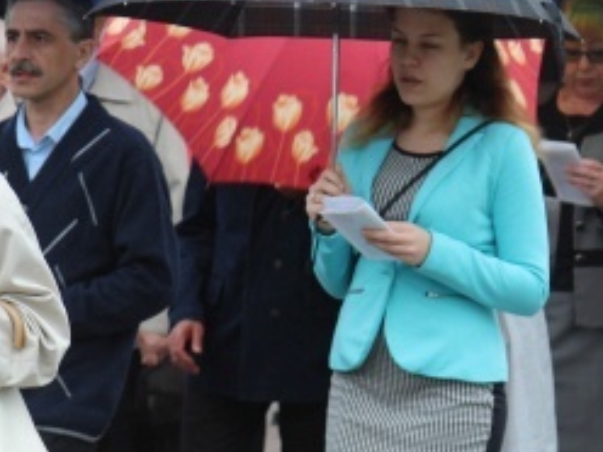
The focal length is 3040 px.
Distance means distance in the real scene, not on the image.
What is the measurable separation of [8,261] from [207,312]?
245cm

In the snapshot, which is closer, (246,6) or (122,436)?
(246,6)

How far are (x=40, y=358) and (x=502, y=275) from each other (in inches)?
54.3

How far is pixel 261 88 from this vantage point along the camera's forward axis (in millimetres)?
7451

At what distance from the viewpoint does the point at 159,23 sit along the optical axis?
739 cm

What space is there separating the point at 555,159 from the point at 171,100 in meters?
1.76

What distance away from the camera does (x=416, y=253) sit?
6.61m

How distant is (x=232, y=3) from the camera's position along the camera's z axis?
23.6ft

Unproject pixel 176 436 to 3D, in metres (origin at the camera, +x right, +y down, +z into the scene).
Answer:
(-0.39, 0.66, 9.57)

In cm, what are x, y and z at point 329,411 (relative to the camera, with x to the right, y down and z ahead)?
(6, 43, 696)

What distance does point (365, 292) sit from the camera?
22.5ft

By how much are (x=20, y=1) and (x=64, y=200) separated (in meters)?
0.50

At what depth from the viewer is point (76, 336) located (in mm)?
7019

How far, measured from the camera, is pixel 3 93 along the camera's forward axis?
8117mm

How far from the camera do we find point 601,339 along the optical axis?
9.15 metres

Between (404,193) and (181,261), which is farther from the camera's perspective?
(181,261)

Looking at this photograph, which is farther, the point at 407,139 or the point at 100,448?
the point at 100,448

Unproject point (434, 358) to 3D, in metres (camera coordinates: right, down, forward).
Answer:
(0.29, 0.29, 6.74)

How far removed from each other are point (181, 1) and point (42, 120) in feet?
2.18

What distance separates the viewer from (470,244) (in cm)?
677

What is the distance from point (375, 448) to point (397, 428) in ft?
0.21
